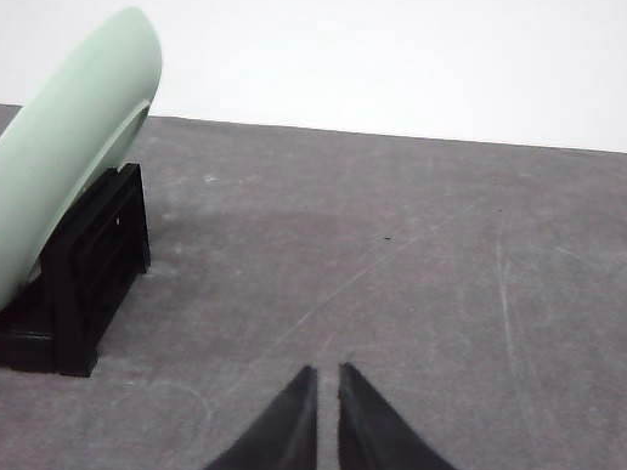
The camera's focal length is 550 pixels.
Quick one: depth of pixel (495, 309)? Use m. 0.382 m
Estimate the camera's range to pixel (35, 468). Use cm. 24.8 cm
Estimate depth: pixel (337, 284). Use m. 0.397 m
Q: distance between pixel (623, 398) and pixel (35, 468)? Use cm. 30.8 cm
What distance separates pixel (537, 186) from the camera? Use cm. 59.4 cm
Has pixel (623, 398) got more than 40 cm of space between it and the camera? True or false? False
